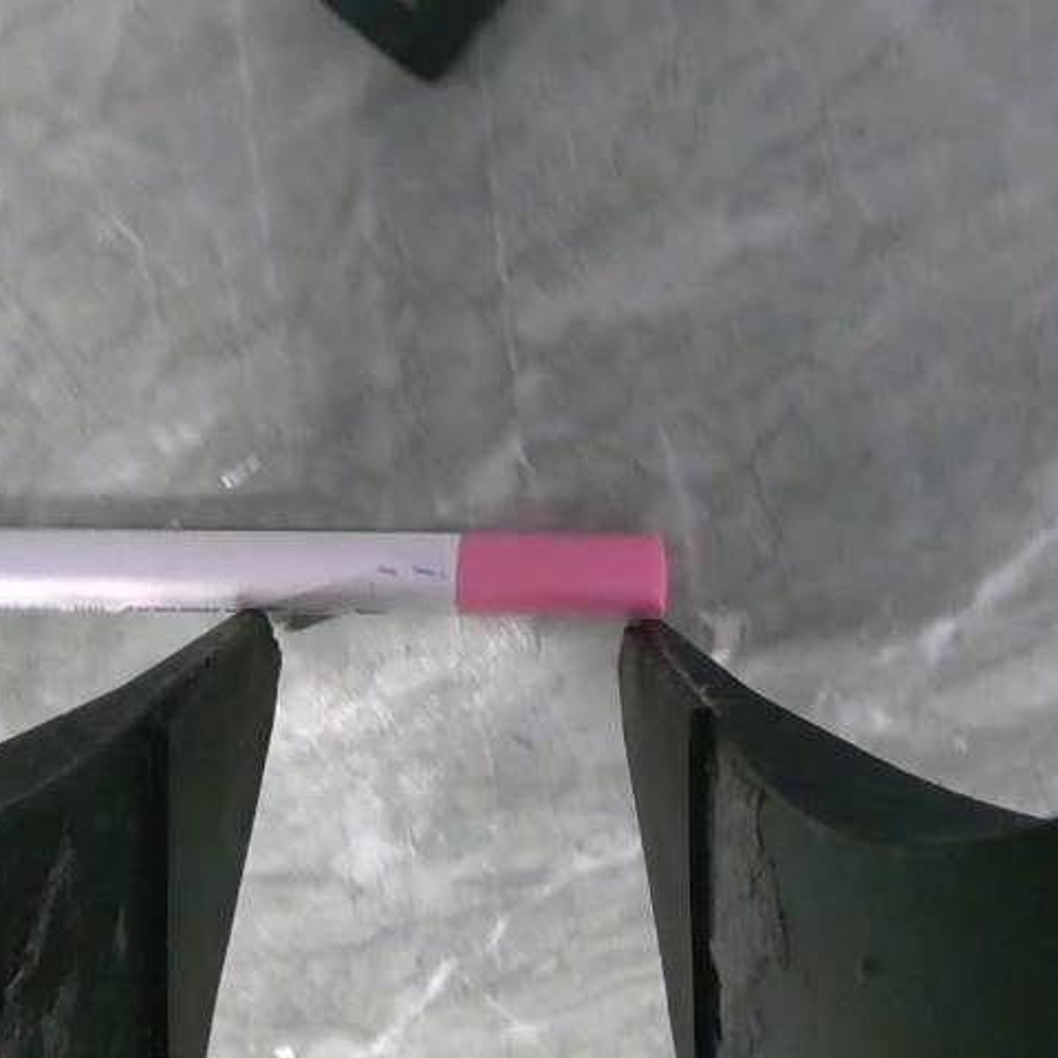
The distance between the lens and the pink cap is 14.3 cm.
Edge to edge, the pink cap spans 1.2 cm.
